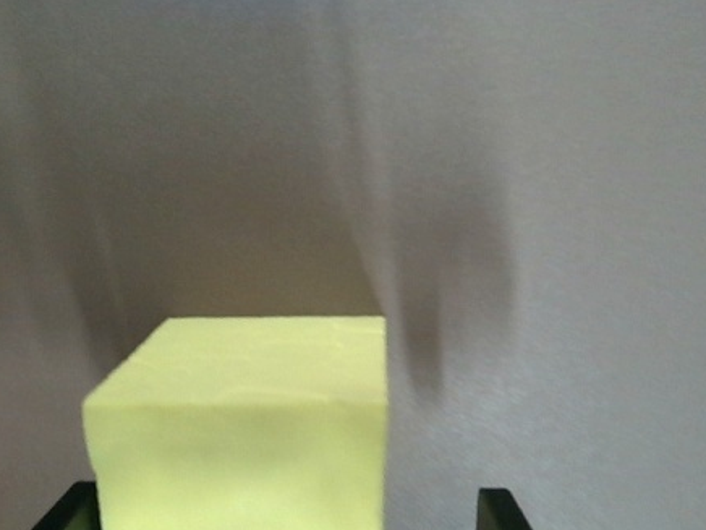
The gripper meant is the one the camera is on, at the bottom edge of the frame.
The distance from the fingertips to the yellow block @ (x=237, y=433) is 5.7 centimetres.
